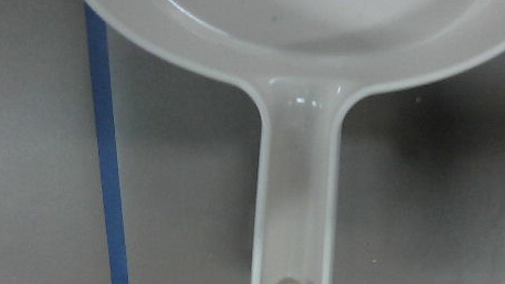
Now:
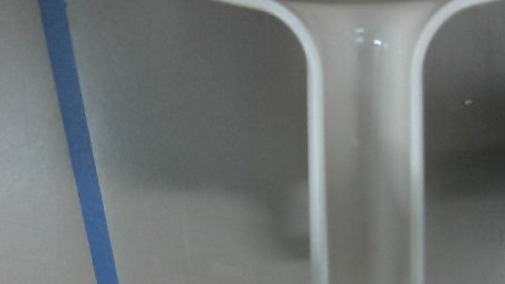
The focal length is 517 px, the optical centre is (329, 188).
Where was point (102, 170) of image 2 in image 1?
[119, 133]
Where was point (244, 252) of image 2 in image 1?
[230, 210]
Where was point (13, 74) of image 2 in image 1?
[57, 50]
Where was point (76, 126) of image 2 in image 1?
[103, 95]
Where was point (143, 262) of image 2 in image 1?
[145, 213]
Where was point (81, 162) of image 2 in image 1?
[103, 126]
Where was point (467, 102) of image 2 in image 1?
[418, 98]
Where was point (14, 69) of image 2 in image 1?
[58, 45]
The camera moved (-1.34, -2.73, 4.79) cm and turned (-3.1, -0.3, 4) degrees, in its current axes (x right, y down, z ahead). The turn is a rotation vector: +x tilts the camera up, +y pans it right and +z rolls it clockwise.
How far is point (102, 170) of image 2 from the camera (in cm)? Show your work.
Same point in image 1: (119, 133)
Lens distortion: small
With the camera's turn undone = (119, 133) rotated by (3.1, 0.3, -4) degrees = (116, 120)
Parallax in y = 120 − 170 = -50 px
Pixels from centre = 120 − 188 = -68 px
Depth = (focal length × move down − pixels from centre × move ahead) ÷ parallax = (517 × (-2.73) − (-68) × 4.79) ÷ (-50) = (-1411.41 − (-325.72)) ÷ (-50) = -1085.69 ÷ (-50) = 21.7 cm
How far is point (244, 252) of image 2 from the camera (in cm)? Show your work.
Same point in image 1: (230, 210)
Lens distortion: small
With the camera's turn undone = (230, 210) rotated by (3.1, 0.3, -4) degrees = (234, 189)
Parallax in y = 189 − 252 = -63 px
Pixels from centre = 189 − 188 = 1 px
Depth = (focal length × move down − pixels from centre × move ahead) ÷ parallax = (517 × (-2.73) − 1 × 4.79) ÷ (-63) = (-1411.41 − 4.79) ÷ (-63) = -1416.2 ÷ (-63) = 22.5 cm
